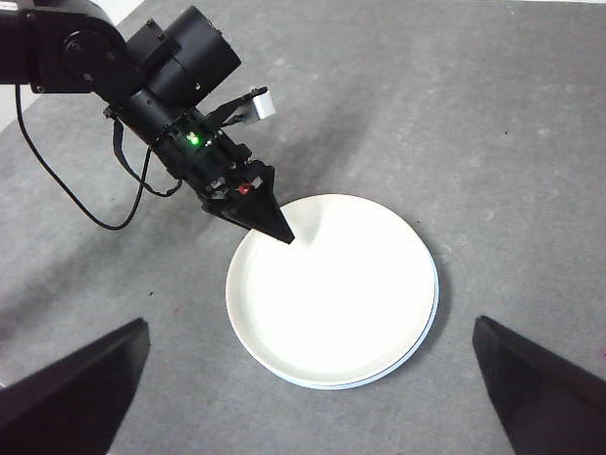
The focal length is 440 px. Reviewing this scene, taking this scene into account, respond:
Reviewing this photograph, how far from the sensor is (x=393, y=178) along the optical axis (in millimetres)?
524

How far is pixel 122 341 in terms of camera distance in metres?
0.107

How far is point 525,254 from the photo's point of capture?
0.433 meters

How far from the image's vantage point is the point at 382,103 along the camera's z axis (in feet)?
1.975

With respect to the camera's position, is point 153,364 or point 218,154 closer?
point 218,154

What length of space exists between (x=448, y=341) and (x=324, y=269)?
0.140 m

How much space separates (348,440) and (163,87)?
32.8 cm

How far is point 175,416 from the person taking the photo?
16.56 inches

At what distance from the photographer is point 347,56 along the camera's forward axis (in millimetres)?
678

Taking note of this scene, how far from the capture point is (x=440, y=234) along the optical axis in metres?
0.466

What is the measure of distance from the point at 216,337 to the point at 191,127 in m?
0.214

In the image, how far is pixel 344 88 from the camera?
637mm

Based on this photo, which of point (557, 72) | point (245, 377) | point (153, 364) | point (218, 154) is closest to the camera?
point (218, 154)

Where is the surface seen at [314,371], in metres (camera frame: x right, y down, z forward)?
(0.010, 0.131, 0.403)

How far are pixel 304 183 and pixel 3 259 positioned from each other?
410mm

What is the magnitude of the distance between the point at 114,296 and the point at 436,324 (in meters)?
0.357

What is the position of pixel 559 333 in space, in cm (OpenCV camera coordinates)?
(22.4, 9.3, 38.4)

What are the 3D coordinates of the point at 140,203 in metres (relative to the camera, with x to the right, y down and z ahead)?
(-0.216, -0.032, 0.594)

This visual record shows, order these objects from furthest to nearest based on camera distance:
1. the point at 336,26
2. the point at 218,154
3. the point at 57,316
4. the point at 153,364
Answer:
1. the point at 336,26
2. the point at 57,316
3. the point at 153,364
4. the point at 218,154

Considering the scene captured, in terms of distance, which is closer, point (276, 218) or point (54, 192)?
point (276, 218)

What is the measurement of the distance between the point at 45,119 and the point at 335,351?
65.7 centimetres

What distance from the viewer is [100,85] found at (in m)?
0.339

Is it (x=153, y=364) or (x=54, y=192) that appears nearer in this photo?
(x=153, y=364)
